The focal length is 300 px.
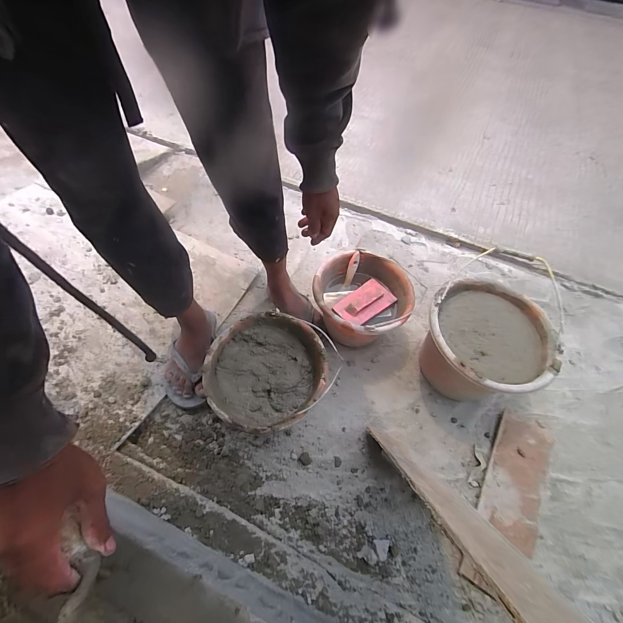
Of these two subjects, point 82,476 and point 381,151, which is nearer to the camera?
point 82,476

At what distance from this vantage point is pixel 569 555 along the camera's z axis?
0.605 m

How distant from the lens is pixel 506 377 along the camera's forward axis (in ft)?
1.987

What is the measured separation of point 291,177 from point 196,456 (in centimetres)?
73.4

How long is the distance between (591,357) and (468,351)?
1.670 ft

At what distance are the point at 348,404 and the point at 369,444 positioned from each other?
95 mm

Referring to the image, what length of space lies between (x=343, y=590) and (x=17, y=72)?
2.761 feet

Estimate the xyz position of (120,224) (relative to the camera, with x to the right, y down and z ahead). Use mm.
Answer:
(-285, -130, 454)

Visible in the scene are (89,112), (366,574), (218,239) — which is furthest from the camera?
(218,239)

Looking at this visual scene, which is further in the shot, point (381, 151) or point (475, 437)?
point (381, 151)

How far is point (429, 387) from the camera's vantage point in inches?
29.89

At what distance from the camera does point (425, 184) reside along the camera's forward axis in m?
1.217

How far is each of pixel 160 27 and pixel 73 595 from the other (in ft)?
2.138

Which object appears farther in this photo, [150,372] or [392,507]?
[150,372]

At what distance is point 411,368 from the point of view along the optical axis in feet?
2.550

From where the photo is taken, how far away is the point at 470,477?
0.648 metres

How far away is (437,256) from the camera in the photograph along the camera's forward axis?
1017 millimetres

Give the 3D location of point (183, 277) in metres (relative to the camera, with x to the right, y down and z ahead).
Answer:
(-0.270, -0.073, 0.642)

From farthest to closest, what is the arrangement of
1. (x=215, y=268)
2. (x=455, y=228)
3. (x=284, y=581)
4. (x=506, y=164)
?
(x=506, y=164), (x=455, y=228), (x=215, y=268), (x=284, y=581)

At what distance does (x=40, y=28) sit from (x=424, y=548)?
0.961 m

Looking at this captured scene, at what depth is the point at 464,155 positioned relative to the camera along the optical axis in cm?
136.8

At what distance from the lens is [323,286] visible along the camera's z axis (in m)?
0.780

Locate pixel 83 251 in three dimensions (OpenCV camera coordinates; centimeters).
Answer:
(-64.5, -16.9, 85.9)
